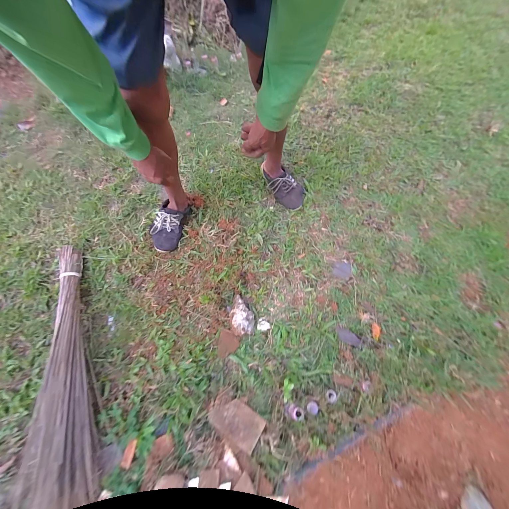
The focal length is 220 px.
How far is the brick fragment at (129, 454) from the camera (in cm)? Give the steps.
Opposite edges: (134, 438), (124, 469)
Real size ≈ 7.8 cm
Size in the image = √((134 - 124)² + (469 - 438)²) = 33 px
Depth = focal length × real size / size in the image = 220 × 7.8 / 33 = 52.0 cm
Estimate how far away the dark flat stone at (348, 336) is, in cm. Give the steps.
Opposite edges: (336, 329), (361, 343)
Real size ≈ 9.6 cm
Size in the image = √((361 - 336)² + (343 - 329)²) = 29 px
Depth = focal length × real size / size in the image = 220 × 9.6 / 29 = 72.8 cm
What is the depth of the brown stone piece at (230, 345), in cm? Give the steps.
Opposite edges: (223, 329), (223, 358)
Real size ≈ 9.2 cm
Size in the image = 358 - 329 = 29 px
Depth = focal length × real size / size in the image = 220 × 9.2 / 29 = 69.8 cm
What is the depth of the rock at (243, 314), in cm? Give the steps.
Opposite edges: (237, 294), (242, 335)
Real size ≈ 13.7 cm
Size in the image = √((242 - 237)² + (335 - 294)²) = 41 px
Depth = focal length × real size / size in the image = 220 × 13.7 / 41 = 73.5 cm
